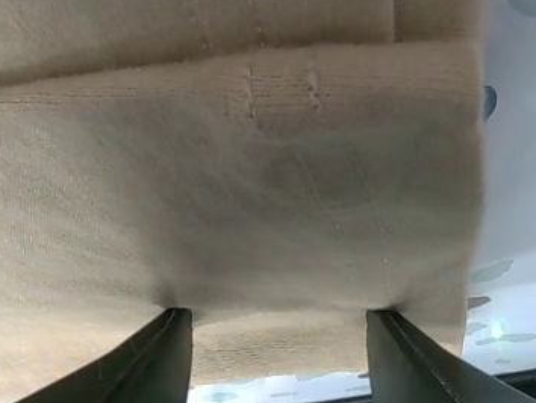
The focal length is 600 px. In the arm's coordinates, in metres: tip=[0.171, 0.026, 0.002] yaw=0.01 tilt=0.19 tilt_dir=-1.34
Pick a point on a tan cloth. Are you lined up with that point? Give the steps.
Tan cloth: pixel (0, 206)
Spot straight below the gripper: (277, 314)
Offset right in the image ≈ -0.044 m
Offset up in the image ≈ 0.058 m
Image right, in the arm's axes = (cos(yaw), sin(yaw)) = (cos(0.01), sin(0.01)) = (1.000, 0.010)
Image up, in the arm's axes = (-sin(yaw), cos(yaw)) = (-0.010, 1.000)
Move = offset right × image right + offset up × image up = -0.044 × (1.000, 0.010) + 0.058 × (-0.010, 1.000) = (-0.045, 0.058) m
Goal = tip + move = (0.171, 0.026) + (-0.045, 0.058) = (0.126, 0.084) m
Distance to move = √((-0.045)² + 0.058²) = 0.073 m
Lined up (within 0.02 m)? 0.073 ≥ 0.02, so no
